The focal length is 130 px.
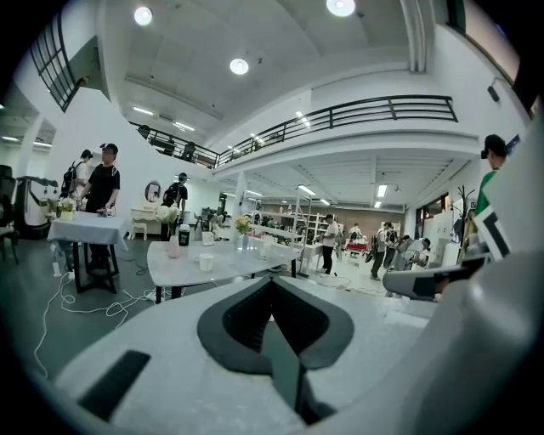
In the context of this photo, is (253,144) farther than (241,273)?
Yes

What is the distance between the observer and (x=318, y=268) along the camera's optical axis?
3.543 meters

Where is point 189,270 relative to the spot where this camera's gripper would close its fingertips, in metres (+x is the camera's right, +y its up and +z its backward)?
(-0.408, -0.216, -0.416)

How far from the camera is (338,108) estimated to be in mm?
2215

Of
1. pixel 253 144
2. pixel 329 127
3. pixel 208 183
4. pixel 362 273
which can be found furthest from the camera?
pixel 208 183

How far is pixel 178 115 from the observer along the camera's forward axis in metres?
4.311

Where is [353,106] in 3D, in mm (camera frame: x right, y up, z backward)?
(1752, 2355, -2016)

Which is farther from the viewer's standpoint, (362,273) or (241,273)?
(362,273)

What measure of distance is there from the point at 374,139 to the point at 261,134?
3281mm

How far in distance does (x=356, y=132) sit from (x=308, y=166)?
1.863 m

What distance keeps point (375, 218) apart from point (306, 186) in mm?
3693

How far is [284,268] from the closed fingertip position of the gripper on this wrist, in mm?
2889

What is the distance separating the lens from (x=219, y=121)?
17.279 ft

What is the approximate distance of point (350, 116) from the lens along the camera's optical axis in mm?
2044

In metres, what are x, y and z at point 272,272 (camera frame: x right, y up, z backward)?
(-0.002, -1.172, -2.474)

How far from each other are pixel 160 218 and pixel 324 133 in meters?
2.771

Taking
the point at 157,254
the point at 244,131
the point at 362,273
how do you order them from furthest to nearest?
the point at 244,131, the point at 362,273, the point at 157,254

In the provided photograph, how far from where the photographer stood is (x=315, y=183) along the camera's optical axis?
448.1 centimetres

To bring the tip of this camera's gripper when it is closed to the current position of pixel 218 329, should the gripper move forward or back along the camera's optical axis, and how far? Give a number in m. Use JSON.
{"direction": "back", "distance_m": 0.066}

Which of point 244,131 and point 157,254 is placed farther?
point 244,131

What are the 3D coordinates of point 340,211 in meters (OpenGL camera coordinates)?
(3.461, 0.182, -6.103)

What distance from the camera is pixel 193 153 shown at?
4.781m

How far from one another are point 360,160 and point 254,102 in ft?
14.542

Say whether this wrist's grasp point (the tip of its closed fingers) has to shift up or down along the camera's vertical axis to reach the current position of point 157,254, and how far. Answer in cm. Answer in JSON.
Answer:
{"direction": "down", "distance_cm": 17.8}

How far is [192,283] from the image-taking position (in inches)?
17.30

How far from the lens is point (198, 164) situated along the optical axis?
196.36 inches

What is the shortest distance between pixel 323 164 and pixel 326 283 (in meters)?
3.010
